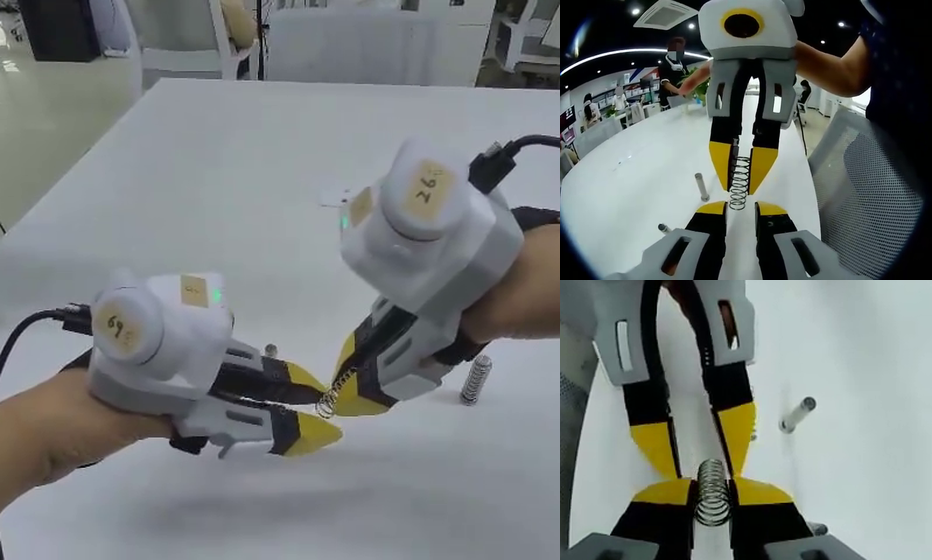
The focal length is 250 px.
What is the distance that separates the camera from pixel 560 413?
0.716 ft

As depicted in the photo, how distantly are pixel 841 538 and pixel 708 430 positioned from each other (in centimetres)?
17.2

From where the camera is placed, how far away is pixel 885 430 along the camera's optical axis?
0.258 meters

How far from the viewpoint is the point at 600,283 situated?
0.305 feet

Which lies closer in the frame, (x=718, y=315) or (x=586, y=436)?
(x=718, y=315)

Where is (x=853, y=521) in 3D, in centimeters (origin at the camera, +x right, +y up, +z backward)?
(11.0, -10.5, -22.0)

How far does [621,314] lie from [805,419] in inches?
7.68

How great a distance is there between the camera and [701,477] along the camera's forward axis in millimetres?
130

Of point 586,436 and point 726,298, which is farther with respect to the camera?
point 586,436

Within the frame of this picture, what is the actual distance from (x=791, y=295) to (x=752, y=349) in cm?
22.7

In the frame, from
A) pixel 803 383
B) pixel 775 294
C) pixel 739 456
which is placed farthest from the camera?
pixel 775 294

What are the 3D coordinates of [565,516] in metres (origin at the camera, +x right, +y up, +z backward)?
(-0.201, -0.127, -0.220)

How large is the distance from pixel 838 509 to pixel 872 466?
61mm

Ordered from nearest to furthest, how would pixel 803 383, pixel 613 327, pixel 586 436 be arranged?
1. pixel 613 327
2. pixel 586 436
3. pixel 803 383

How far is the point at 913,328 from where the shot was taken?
1.081 feet

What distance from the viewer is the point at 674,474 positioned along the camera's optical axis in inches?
5.17

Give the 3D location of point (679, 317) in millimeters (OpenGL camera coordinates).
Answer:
(-76, 118, -263)

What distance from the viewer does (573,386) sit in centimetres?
23.8

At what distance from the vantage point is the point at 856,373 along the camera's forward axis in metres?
0.276

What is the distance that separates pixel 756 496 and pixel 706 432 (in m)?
0.137

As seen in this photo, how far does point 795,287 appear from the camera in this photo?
309 mm

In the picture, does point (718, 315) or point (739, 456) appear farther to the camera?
point (739, 456)

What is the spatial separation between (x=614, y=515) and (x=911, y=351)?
42.9 centimetres
